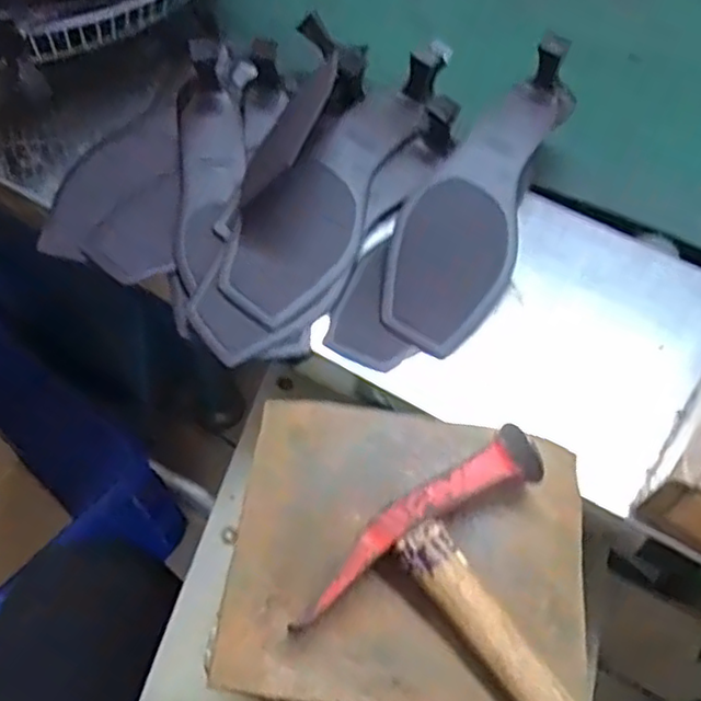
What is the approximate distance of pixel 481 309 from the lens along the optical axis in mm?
481

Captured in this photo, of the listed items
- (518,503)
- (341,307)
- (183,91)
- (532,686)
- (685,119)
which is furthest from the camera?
(685,119)

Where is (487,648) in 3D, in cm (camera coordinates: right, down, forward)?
(6.4, 13.9, 34.1)

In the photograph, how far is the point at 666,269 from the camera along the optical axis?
0.52 metres

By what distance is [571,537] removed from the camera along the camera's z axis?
1.305 feet

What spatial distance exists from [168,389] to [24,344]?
0.749ft

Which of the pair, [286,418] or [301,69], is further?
[301,69]

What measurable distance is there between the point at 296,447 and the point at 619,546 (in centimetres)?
28.0

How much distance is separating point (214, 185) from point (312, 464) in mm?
228

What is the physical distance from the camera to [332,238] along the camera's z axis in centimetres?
50.1

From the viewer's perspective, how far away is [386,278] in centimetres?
49.2

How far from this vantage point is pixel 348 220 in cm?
50.7

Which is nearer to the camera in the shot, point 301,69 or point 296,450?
point 296,450

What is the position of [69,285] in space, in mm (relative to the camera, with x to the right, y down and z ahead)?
(-424, -98, 1110)

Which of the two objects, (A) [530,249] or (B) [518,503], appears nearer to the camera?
(B) [518,503]

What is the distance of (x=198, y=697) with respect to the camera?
481 millimetres

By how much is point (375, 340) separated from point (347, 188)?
0.379ft

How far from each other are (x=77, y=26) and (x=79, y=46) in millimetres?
21

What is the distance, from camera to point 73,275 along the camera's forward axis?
3.628 feet

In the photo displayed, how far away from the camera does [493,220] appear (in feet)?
1.63

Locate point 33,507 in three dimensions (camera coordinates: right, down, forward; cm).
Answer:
(-35.3, 17.5, 81.7)

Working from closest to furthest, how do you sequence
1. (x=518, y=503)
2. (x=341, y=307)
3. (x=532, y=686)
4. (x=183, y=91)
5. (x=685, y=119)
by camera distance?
(x=532, y=686) → (x=518, y=503) → (x=341, y=307) → (x=183, y=91) → (x=685, y=119)

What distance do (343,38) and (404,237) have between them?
9.29 inches
